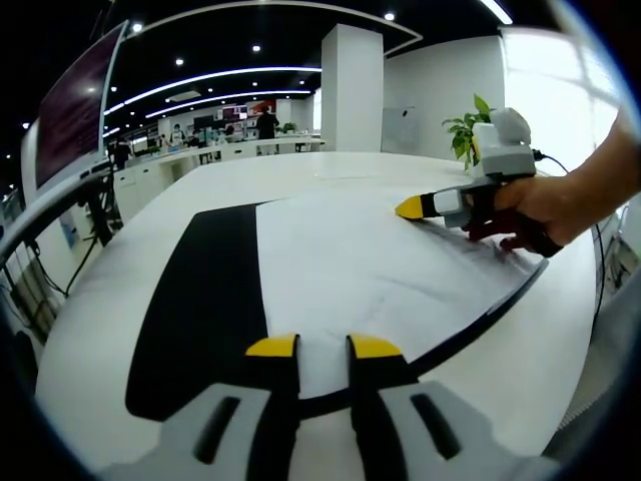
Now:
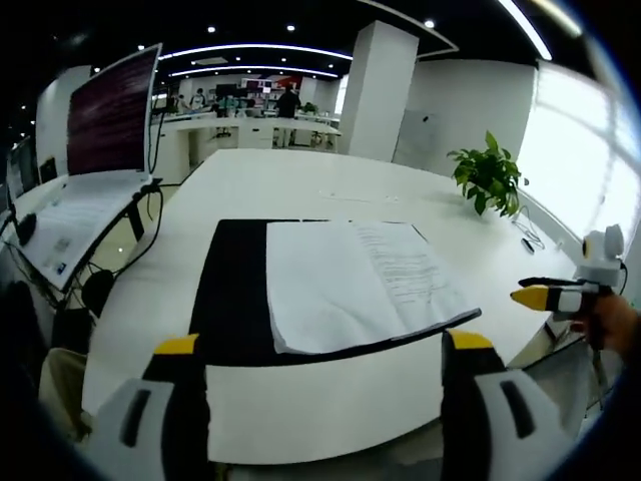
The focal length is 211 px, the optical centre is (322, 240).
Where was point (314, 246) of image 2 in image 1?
[325, 216]
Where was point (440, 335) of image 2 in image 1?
[529, 291]
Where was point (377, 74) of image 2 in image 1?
[349, 77]
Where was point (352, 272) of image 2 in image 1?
[388, 235]
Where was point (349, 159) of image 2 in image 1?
[337, 153]
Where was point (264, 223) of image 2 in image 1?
[252, 207]
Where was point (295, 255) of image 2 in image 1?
[300, 229]
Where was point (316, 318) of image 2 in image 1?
[359, 306]
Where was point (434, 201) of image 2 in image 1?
[441, 173]
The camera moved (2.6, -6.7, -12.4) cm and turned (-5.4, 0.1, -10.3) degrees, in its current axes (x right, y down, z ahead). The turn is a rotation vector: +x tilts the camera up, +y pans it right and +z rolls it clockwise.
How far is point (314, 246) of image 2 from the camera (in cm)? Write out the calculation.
Match in image 1: (325, 216)
Lens distortion: small
With the camera's turn undone = (325, 216) rotated by (5.4, -0.1, 10.3) degrees = (331, 197)
Disparity in y = 197 - 246 = -49 px
Pixels from centre = 197 - 240 = -43 px
Depth = (focal length * move down - pixels from centre * move ahead) / disparity = (211 * (-6.7) - (-43) * (-12.4)) / (-49) = (-1413.7 - 533.2) / (-49) = -1946.9 / (-49) = 39.7 cm
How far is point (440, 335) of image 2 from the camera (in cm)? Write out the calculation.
Match in image 1: (529, 291)
Lens distortion: too large to triangulate
Depth ~ 26.9 cm
